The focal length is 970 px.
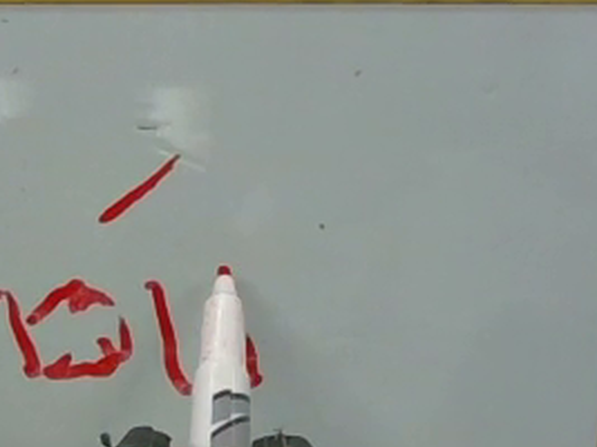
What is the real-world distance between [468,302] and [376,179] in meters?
0.032

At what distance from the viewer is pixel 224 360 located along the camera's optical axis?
0.548ft

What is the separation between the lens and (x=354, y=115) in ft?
0.604

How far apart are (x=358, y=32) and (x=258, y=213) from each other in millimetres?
39

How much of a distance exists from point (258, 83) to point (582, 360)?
87 mm

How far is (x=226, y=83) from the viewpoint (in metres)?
0.183

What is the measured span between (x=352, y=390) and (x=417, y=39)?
0.244 ft

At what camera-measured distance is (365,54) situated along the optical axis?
0.180m

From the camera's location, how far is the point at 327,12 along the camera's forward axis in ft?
0.586

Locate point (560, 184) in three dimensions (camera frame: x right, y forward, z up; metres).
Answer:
(0.048, 0.186, 0.007)

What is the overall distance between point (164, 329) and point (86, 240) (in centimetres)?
2.5

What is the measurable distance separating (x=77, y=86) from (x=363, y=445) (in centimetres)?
9.8

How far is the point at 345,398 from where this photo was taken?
0.209 metres

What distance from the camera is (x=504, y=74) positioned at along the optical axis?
0.180 m

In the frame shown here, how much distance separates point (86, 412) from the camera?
0.702 feet

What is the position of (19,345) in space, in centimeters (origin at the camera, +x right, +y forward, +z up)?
(-6.1, 20.8, -2.7)

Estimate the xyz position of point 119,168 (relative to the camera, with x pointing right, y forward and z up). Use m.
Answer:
(-0.035, 0.191, 0.010)

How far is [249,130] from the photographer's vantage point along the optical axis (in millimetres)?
186
